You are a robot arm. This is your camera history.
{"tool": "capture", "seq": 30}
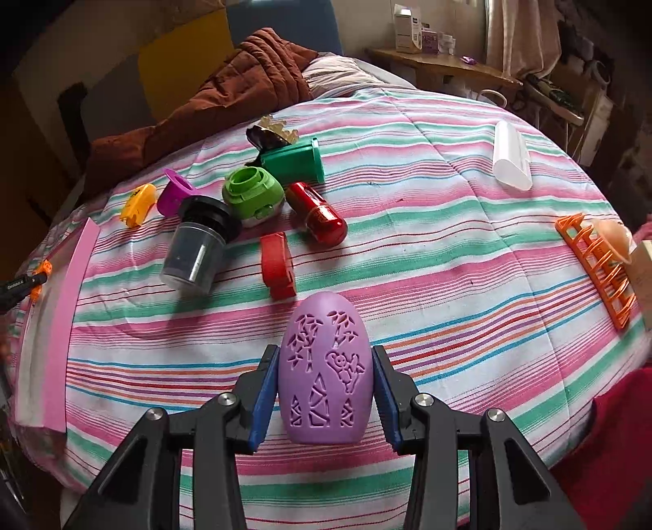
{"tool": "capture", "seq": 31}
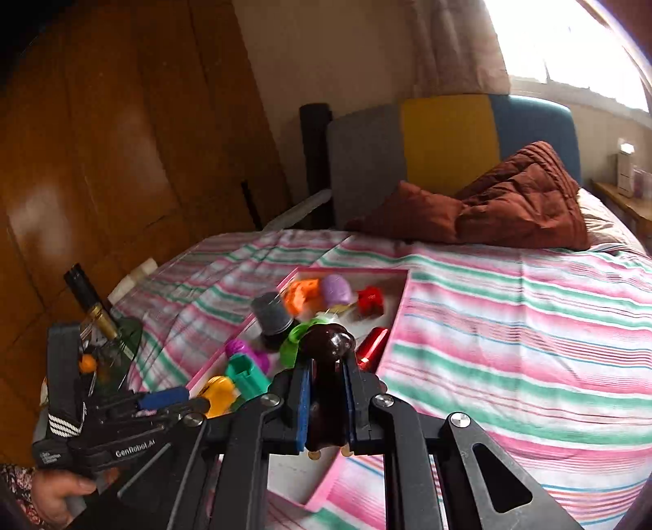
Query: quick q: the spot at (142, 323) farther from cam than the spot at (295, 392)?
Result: Yes.
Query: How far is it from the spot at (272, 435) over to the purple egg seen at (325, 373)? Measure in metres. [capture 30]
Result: Estimated: 0.06 metres.
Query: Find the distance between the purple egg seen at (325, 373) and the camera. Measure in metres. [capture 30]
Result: I'd estimate 0.10 metres.
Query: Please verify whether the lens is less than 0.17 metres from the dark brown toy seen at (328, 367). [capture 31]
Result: Yes.
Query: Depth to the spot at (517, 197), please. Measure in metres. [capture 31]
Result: Maybe 0.36 metres.
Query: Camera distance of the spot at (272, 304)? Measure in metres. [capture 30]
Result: That's 0.17 metres.
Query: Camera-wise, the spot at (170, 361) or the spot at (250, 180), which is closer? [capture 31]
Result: The spot at (170, 361) is closer.
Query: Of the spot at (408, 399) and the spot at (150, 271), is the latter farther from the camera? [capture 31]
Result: Yes.
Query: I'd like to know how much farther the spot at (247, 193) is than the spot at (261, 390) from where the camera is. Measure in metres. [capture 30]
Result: The gap is 0.10 metres.
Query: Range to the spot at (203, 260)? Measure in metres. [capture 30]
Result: It's about 0.16 metres away.
